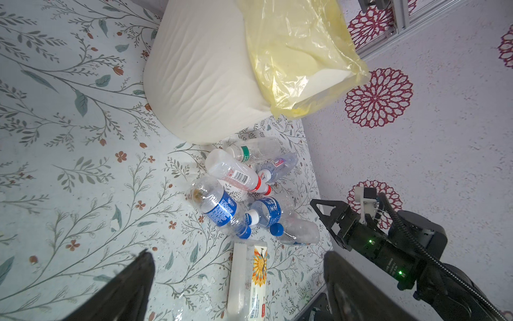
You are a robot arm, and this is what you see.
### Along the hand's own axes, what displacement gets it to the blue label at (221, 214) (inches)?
1.3 inches left; 5.7 inches down; 7.6 inches forward

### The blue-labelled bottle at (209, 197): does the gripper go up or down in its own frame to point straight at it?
down

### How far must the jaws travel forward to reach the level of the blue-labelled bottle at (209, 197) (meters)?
0.193 meters

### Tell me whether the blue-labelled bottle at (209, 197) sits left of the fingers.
yes

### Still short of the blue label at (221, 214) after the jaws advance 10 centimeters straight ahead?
yes

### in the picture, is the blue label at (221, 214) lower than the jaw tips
no

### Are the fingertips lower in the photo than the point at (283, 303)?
no

